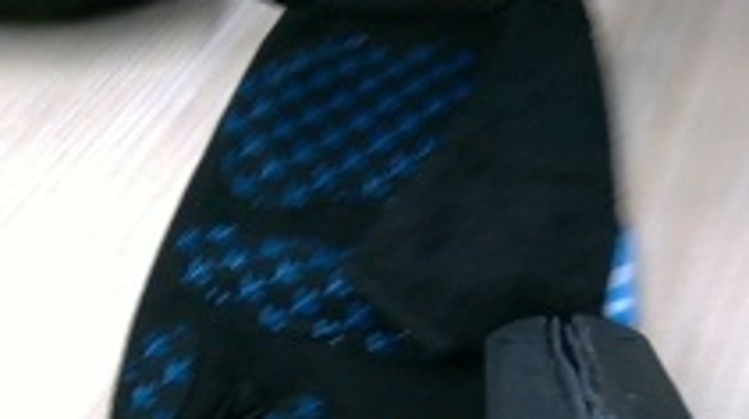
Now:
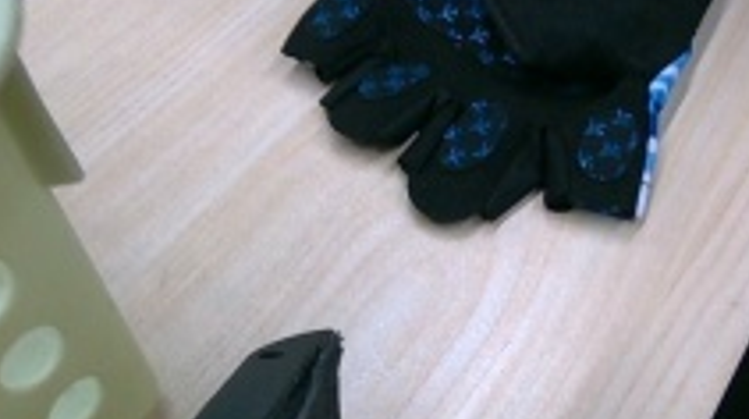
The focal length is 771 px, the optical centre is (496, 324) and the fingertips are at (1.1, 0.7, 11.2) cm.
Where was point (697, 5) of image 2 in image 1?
[602, 156]
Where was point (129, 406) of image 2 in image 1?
out of view
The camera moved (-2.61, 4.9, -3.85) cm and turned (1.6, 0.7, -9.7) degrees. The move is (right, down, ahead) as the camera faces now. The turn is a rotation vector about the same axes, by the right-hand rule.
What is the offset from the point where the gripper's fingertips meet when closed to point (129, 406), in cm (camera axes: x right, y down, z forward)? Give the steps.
In image 1: out of view, so can't triangulate
Depth ≈ 12.7 cm
Right of the camera = (x − centre x) × depth / focal length = (129 − 496) × 12.7 / 771 = -6.0 cm
Down from the camera = (y − centre y) × depth / focal length = (406 − 324) × 12.7 / 771 = 1.4 cm
Offset = (right, down, depth) − fingertips = (-6.0, 1.4, 12.7) − (1.1, 0.7, 11.2) = (-7.1, 0.7, 1.5) cm
Between the fingers? no
